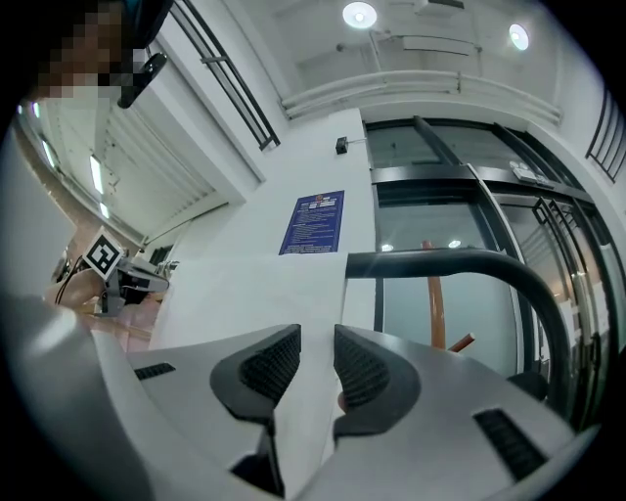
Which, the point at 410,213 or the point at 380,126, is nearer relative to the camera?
the point at 410,213

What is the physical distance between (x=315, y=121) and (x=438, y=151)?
1958 millimetres

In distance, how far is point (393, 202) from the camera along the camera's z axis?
1143mm

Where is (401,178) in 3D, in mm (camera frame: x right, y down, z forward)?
(685, -601, 1035)

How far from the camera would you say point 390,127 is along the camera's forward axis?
2019 mm

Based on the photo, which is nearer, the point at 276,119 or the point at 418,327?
the point at 418,327

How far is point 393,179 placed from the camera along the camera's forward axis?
1.057 metres

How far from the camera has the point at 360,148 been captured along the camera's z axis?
1014 millimetres

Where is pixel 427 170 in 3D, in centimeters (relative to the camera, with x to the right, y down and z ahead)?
(93.8, -69.4, 98.7)

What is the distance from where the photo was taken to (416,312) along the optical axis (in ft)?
2.261

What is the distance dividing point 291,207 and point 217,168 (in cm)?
73.4

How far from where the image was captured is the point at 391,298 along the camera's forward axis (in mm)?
775

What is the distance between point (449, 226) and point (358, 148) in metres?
0.935

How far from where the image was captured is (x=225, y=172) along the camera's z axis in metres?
1.011

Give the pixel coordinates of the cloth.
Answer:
(255,295)

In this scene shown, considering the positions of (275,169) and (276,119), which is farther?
(276,119)

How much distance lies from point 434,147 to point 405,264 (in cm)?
238.4

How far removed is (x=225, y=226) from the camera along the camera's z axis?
1156mm
